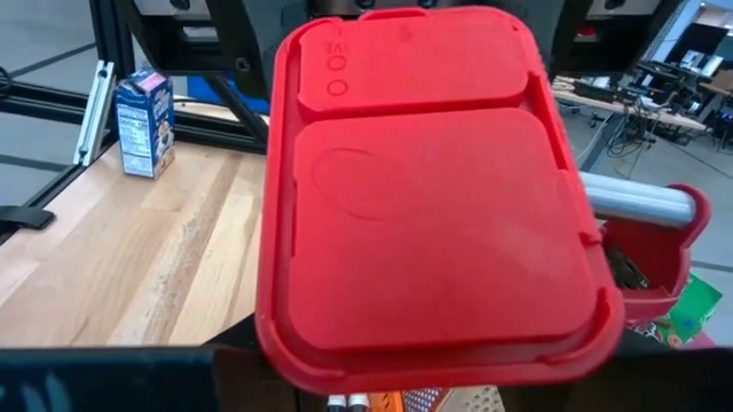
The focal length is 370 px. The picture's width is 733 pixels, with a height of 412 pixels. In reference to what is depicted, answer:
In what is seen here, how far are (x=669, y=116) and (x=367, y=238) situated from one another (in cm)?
308.6

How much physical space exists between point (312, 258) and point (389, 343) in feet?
0.052

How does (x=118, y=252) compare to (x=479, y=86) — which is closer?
(x=479, y=86)

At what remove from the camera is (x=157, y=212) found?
0.449 m

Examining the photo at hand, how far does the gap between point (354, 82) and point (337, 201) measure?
24mm

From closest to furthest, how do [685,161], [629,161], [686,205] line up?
[686,205]
[629,161]
[685,161]

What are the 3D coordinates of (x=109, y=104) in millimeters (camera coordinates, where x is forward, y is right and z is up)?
(525, -370, 150)

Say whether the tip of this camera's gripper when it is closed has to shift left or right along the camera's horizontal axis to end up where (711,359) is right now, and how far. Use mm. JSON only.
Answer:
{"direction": "right", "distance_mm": 24}

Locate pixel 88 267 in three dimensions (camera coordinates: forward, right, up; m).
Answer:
(0.363, -0.276, -0.057)

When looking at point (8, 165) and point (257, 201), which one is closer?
point (257, 201)

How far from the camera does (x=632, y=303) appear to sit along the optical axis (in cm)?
20.5

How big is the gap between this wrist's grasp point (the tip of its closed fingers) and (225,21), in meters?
0.093

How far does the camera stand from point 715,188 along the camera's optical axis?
11.458ft

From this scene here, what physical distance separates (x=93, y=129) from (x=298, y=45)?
0.563m

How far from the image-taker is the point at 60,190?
0.441m

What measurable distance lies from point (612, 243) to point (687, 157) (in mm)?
5068

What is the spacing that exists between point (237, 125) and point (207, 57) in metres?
0.531

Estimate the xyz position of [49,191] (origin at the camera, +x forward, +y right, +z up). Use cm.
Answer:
(43.7, -37.9, 2.1)

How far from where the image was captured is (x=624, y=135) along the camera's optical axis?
2.847 m

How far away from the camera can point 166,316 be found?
34.1cm

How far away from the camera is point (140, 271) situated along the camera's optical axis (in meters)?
0.374

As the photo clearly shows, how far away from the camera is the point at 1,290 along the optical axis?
32.4 centimetres

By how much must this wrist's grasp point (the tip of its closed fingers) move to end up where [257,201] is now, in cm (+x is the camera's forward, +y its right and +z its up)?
(40.4, -16.4, 2.9)

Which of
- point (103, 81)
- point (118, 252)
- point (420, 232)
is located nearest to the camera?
point (420, 232)

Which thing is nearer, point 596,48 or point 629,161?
point 596,48

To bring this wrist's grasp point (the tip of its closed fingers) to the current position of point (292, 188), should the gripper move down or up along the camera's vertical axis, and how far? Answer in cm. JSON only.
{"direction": "up", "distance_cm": 2.2}

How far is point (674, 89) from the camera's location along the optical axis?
8.185 feet
